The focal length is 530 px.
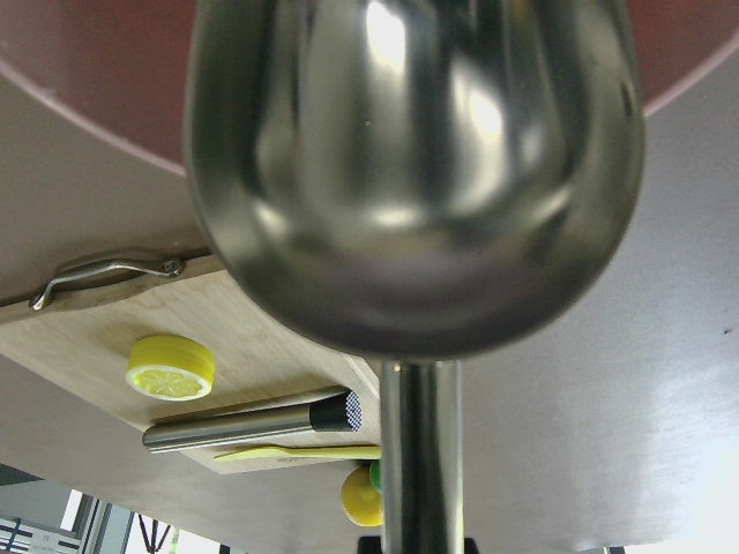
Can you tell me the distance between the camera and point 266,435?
1.484 ft

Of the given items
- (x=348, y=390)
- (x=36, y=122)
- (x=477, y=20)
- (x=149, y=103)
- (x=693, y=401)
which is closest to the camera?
(x=477, y=20)

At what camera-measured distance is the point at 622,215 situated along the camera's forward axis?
12.2cm

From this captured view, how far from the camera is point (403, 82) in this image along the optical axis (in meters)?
0.106

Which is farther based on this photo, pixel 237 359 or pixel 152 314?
pixel 237 359

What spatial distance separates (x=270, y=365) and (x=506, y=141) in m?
0.329

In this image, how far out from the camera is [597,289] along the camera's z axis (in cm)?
35.9

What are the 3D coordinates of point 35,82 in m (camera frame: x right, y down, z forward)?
(-0.090, -0.052, 0.143)

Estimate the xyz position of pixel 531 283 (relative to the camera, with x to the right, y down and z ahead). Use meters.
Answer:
(0.035, 0.002, 0.116)

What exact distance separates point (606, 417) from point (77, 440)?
553 mm

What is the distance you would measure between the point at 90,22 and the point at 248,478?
0.629 metres

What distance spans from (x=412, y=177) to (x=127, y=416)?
0.460 m

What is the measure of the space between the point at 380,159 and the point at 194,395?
0.339 metres

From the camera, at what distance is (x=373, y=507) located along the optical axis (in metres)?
0.627

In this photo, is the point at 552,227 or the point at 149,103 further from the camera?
the point at 149,103

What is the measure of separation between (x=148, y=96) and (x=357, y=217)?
92 mm

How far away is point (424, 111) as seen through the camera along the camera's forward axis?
0.107 m

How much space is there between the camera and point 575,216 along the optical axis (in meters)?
0.116

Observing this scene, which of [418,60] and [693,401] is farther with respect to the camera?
[693,401]

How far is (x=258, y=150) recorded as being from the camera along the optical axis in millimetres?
115

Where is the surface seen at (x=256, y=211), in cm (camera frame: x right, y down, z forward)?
(-2.5, -1.4, 11.7)

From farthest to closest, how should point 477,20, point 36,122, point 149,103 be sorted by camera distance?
point 36,122 → point 149,103 → point 477,20

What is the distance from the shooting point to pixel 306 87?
0.109 meters
